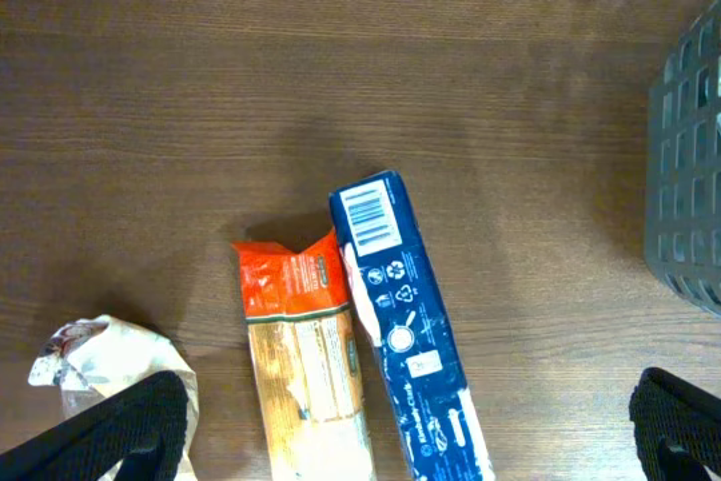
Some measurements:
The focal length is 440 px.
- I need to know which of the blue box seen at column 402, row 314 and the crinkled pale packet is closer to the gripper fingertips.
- the blue box
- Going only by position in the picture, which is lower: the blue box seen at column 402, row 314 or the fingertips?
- the fingertips
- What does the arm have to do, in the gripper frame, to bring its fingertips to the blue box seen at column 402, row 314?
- left by 13 mm / down by 101 mm / forward by 170 mm
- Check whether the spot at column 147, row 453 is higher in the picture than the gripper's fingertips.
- no
